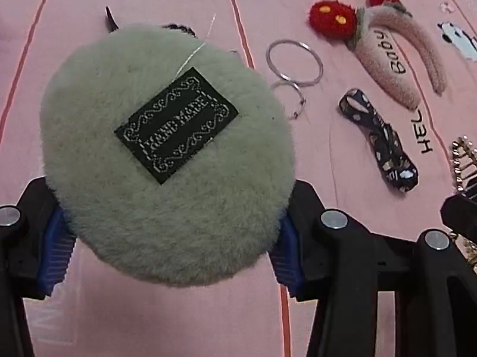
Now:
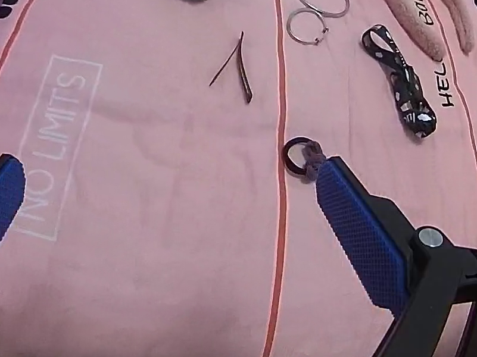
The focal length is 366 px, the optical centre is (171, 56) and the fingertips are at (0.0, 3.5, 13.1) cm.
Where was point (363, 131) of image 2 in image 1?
[348, 197]
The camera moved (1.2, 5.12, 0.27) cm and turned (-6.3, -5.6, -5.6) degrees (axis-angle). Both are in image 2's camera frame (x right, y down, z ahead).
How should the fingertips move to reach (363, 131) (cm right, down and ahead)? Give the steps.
Match in image 1: (348, 197)
Lens distortion: too large to triangulate
Depth by eye ≈ 29.8 cm
Right of the camera ≈ 17.6 cm
Down from the camera ≈ 6.9 cm
Offset = (right, down, depth) − fingertips = (17.6, 6.9, 29.8) − (0.0, 3.5, 13.1) = (17.6, 3.4, 16.7) cm
Between the fingers? no
